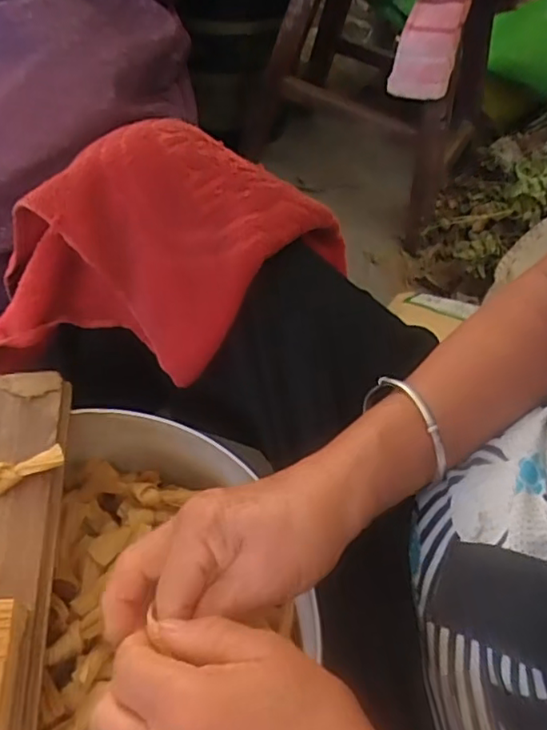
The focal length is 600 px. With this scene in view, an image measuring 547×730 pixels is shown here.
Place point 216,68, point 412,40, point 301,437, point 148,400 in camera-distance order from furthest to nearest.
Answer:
point 216,68 > point 412,40 > point 301,437 > point 148,400

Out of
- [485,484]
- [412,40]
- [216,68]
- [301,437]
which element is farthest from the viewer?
[216,68]

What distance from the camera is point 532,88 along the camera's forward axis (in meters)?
1.081

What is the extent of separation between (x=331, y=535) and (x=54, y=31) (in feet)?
1.784

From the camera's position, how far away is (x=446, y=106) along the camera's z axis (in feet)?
2.654

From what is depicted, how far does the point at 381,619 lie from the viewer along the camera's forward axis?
0.575m

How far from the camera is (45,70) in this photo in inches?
22.13

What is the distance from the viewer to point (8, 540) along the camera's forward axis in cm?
37.5

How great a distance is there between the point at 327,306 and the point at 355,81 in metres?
0.790

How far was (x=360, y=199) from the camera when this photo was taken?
3.332 ft

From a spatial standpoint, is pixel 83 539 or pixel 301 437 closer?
pixel 83 539

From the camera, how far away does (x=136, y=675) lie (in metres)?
0.271

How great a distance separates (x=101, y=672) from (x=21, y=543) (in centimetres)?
9.2

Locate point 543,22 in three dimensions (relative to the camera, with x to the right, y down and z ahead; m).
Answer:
(0.451, -0.573, 0.981)

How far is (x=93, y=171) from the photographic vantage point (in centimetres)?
40.1

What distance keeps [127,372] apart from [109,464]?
0.076 metres

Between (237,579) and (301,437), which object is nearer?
(237,579)

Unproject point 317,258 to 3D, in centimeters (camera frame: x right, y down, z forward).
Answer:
(3.5, -8.5, 47.5)

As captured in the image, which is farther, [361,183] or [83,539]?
[361,183]

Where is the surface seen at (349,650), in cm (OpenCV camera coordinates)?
(6.9, 25.9, 56.8)

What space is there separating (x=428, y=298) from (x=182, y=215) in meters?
0.437

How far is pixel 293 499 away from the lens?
0.304 m

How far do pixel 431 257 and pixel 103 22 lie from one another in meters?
0.587
